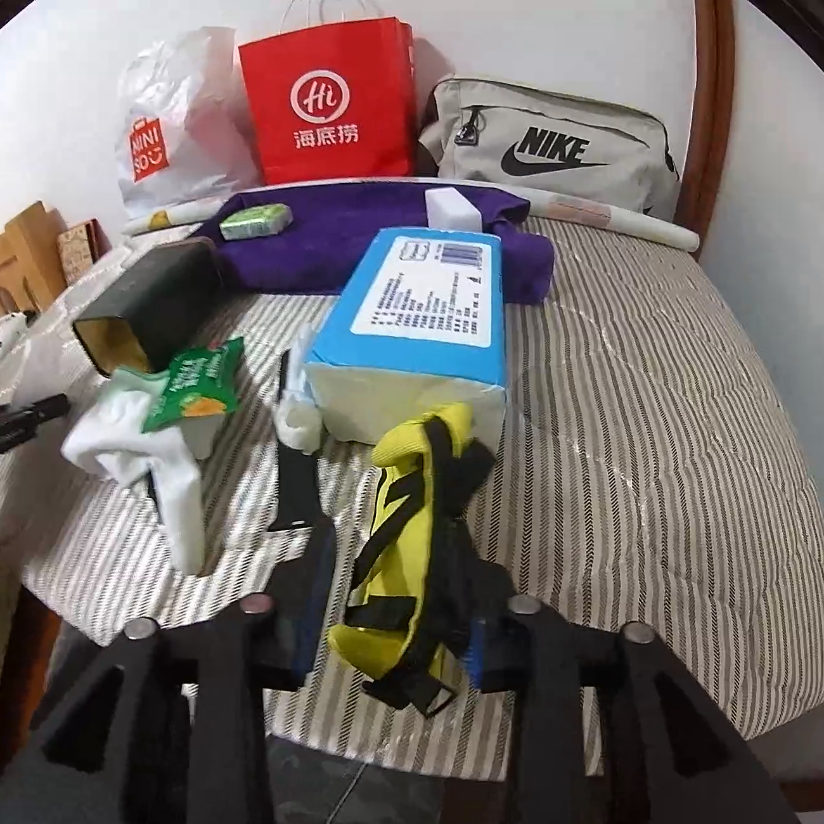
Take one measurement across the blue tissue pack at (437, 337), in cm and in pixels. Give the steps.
Real size ≈ 8.6 cm
Endpoints: (320, 330), (504, 342)
Size in the image = √((504 - 320)² + (342 - 330)²) = 184 px
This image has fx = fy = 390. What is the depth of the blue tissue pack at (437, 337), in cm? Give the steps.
Distance = focal length × real size / size in the image = 390 × 8.6 / 184 = 18.2 cm
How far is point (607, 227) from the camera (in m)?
0.396
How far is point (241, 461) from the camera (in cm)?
21.0
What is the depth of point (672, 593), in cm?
14.4
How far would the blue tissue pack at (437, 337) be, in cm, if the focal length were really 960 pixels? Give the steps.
Distance = focal length × real size / size in the image = 960 × 8.6 / 184 = 44.9 cm
